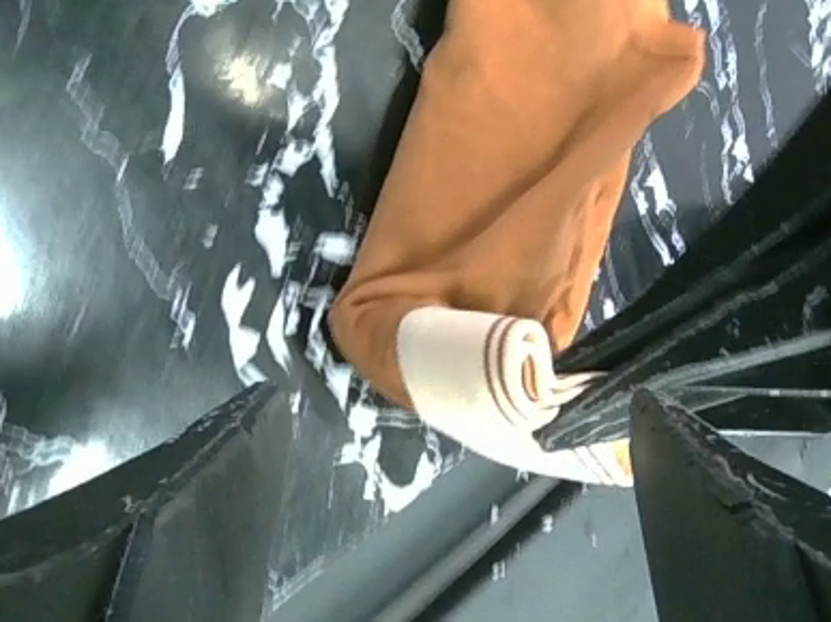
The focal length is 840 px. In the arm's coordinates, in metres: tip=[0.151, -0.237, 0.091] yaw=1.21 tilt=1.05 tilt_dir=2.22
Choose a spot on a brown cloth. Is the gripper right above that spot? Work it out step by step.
Brown cloth: at (559, 58)
Where the gripper would land: (238, 366)
Offset right in the image ≈ 0.094 m
Offset up in the image ≈ 0.089 m
Image right, in the arm's axes = (cos(yaw), sin(yaw)) = (cos(1.21), sin(1.21)) = (0.353, 0.936)
Image up, in the arm's axes = (-sin(yaw), cos(yaw)) = (-0.936, 0.353)
Move = offset right × image right + offset up × image up = 0.094 × (0.353, 0.936) + 0.089 × (-0.936, 0.353) = (-0.050, 0.119) m
New position = tip + move = (0.151, -0.237) + (-0.050, 0.119) = (0.101, -0.118) m
Length of the move = √((-0.050)² + 0.119²) = 0.129 m
Lined up (within 0.02 m)? 0.129 ≥ 0.02, so no
